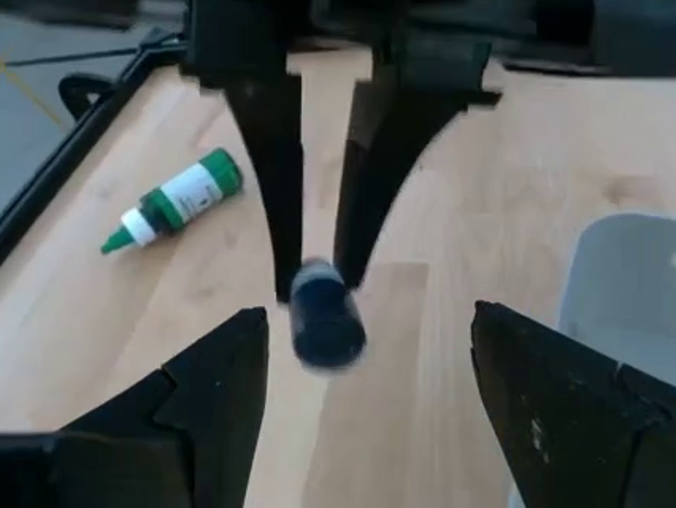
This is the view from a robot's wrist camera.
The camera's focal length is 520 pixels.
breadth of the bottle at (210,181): 36 mm
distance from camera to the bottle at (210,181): 392 mm
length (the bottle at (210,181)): 118 mm
